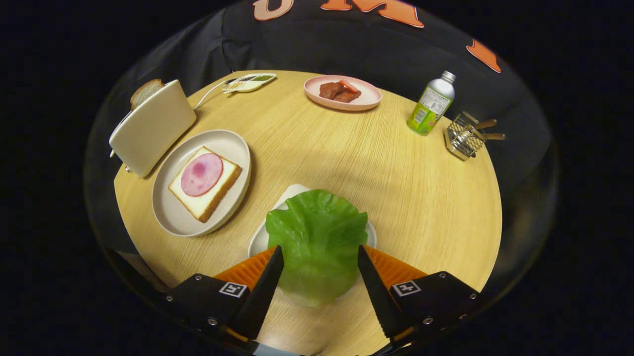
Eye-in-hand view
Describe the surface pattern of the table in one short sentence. The table has a light wood-grain pattern.
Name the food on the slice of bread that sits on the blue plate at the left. The plate is off-white, not blue; a pink round slice, like ham.
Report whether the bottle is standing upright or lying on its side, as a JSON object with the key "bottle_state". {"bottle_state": "upright"}
how far between the round tabletop near (x=346, y=157) and the bottle near (x=430, y=105) about 0.217 meters
